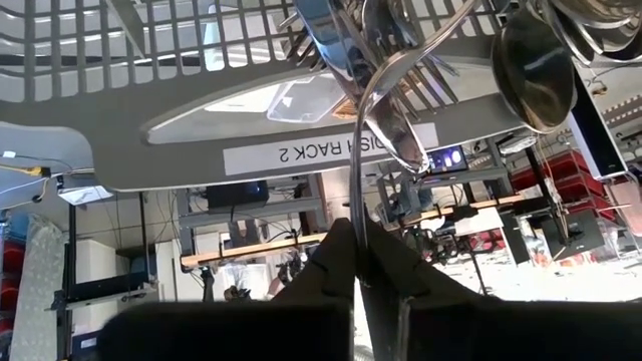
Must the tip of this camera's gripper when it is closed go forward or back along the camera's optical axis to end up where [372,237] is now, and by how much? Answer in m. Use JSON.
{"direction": "back", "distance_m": 0.022}

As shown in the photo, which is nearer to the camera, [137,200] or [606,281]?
[137,200]

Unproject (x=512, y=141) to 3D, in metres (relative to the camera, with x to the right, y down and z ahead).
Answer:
(2.003, -0.393, 3.391)

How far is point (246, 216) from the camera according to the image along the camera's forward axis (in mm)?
2690

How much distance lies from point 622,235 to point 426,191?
7.310 feet

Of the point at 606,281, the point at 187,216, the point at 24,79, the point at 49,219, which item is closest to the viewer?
the point at 24,79

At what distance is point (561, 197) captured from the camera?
351.6 centimetres

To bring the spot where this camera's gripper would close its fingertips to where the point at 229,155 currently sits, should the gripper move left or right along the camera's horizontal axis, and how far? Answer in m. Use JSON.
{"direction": "left", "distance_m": 0.055}

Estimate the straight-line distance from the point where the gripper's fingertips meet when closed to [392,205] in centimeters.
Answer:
345.0

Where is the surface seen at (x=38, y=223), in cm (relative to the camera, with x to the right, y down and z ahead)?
(-266.9, 41.4, 302.8)

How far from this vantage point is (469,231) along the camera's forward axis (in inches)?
125.49

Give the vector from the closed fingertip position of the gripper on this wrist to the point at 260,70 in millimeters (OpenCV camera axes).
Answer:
(-42, -74, 57)

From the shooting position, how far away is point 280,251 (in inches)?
111.05

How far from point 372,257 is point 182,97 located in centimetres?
13.4

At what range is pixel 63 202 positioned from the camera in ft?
9.046

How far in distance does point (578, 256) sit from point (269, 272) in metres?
3.254

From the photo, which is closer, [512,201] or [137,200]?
[137,200]

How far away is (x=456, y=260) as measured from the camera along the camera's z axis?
3568 millimetres

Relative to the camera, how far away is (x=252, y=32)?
17.2 centimetres

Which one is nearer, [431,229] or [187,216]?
[187,216]

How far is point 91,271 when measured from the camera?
10.472 ft

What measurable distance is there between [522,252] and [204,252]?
10.956ft

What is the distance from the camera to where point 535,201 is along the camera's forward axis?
3.331m

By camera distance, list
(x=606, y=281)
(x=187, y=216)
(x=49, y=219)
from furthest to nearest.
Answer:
(x=606, y=281)
(x=49, y=219)
(x=187, y=216)

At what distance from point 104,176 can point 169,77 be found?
0.190ft

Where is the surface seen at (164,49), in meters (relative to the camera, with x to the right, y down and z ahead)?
(-0.082, -0.068, 0.168)

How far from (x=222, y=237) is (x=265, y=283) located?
1.975ft
